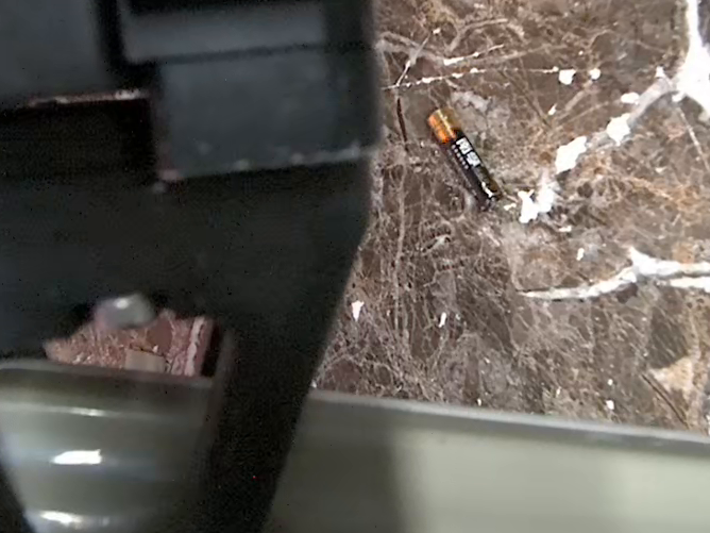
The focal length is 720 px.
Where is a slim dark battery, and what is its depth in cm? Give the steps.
Location: (445, 127)
Edges: (433, 110), (494, 203)
Apparent span = √((494 − 433)² + (203 − 110)²) = 111 px
Real span ≈ 4.3 cm
Depth = focal length × real span ÷ apparent span = 720 × 4.3 ÷ 111 = 27.9 cm
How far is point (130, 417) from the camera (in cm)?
9.5
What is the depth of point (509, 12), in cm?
28.6
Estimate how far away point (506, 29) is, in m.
0.288
